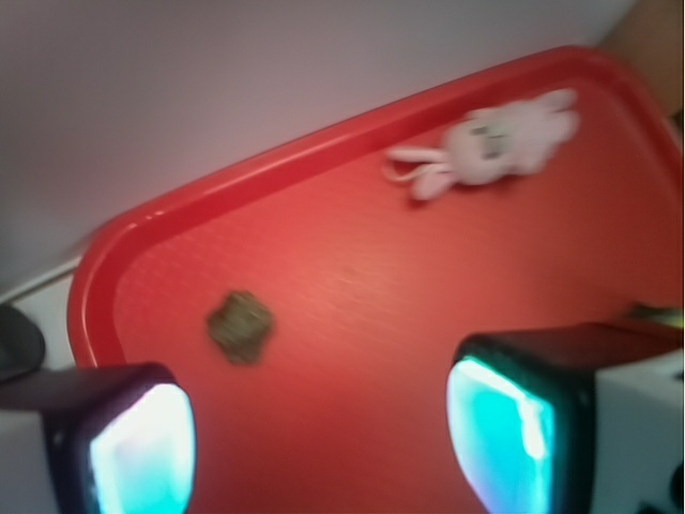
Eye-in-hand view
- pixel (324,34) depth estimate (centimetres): 15.0
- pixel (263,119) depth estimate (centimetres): 18.0
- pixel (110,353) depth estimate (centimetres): 17.7
